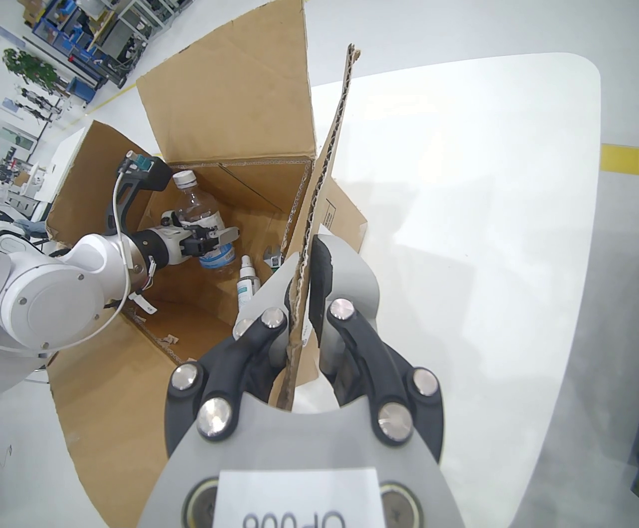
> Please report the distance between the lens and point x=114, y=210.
273 mm
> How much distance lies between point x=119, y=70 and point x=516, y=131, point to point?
5845 mm
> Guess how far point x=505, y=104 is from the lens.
297 mm
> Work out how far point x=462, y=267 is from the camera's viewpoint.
274 mm
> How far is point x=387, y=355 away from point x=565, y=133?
375 mm
